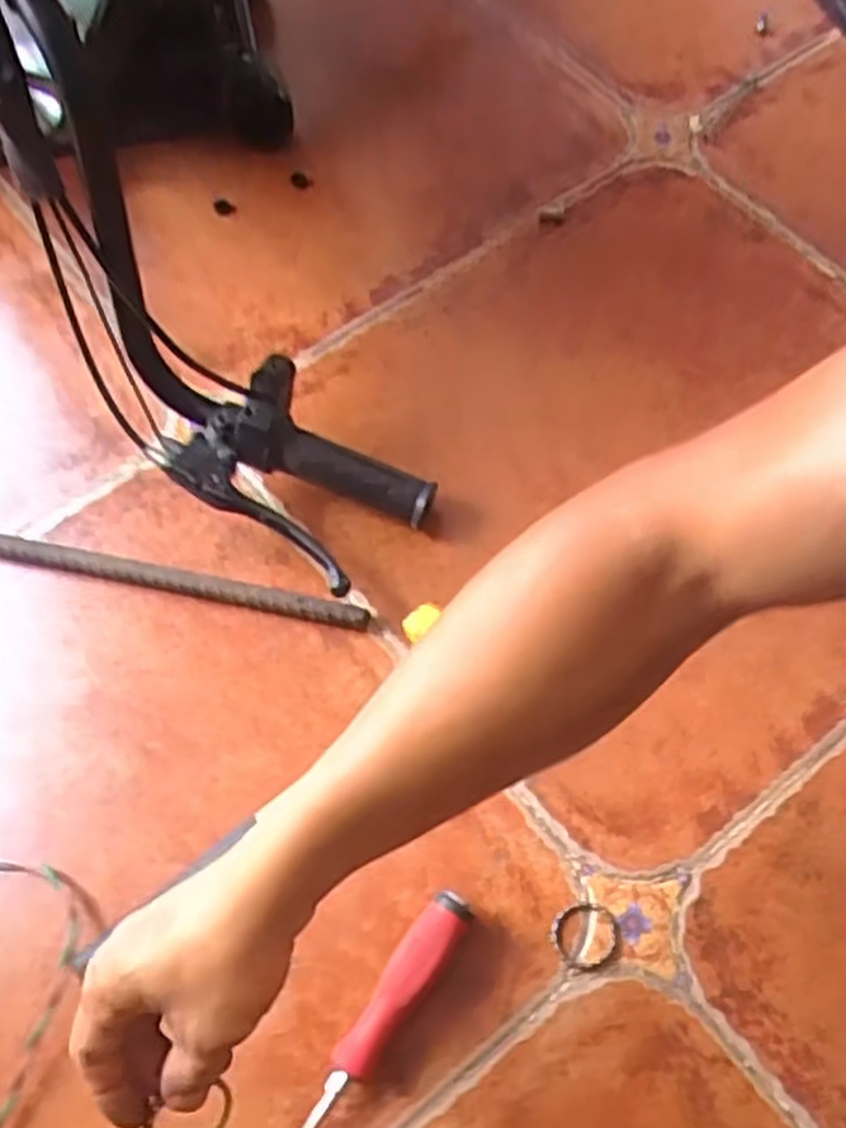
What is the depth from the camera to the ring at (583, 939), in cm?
56.6
